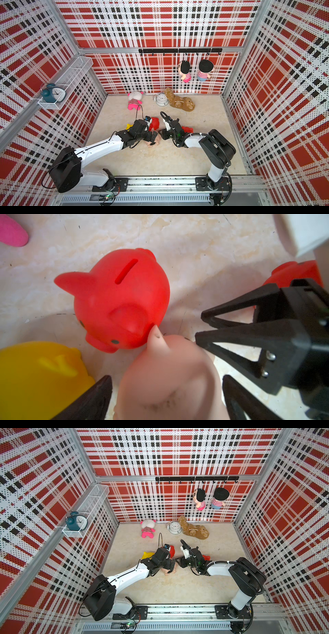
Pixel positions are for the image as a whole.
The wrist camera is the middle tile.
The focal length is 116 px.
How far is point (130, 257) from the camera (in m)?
0.116
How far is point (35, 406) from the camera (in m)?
0.091
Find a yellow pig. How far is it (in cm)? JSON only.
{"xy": [40, 374], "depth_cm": 9.8}
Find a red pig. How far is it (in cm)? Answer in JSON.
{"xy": [124, 299], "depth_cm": 10.3}
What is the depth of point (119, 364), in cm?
18.3
